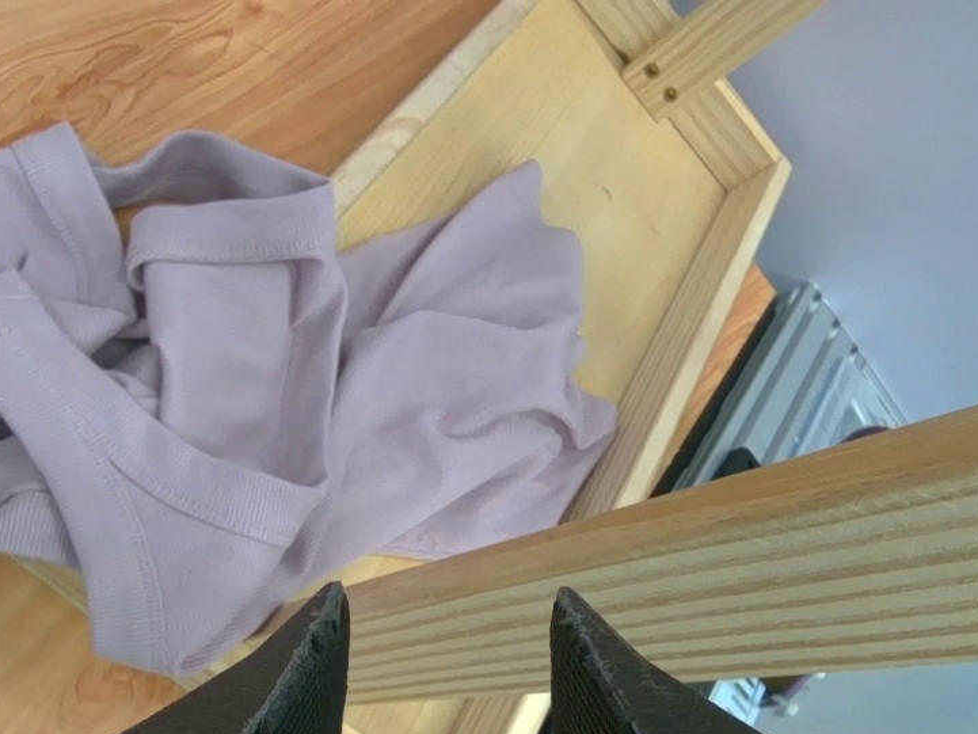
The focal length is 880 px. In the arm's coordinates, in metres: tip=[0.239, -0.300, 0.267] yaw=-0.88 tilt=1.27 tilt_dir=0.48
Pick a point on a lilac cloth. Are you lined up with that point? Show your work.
Lilac cloth: pixel (202, 411)
Where the gripper would land if lowered straight down: (101, 713)
Error right in the picture ~ 0.011 m
Error up in the picture ~ 0.112 m
Picture right, in the arm's axes = (cos(yaw), sin(yaw)) = (cos(-0.88), sin(-0.88)) = (0.637, -0.771)
Picture up, in the arm's axes = (-sin(yaw), cos(yaw)) = (0.771, 0.637)
Move = error right * picture right + error up * picture up = 0.011 * (0.637, -0.771) + 0.112 * (0.771, 0.637) = (0.093, 0.063) m
Goal = tip + move = (0.239, -0.300) + (0.093, 0.063) = (0.332, -0.237) m
Distance to move = sqrt(0.093**2 + 0.063**2) = 0.112 m
Lined up (within 0.02 m)? 0.112 >= 0.02, so no
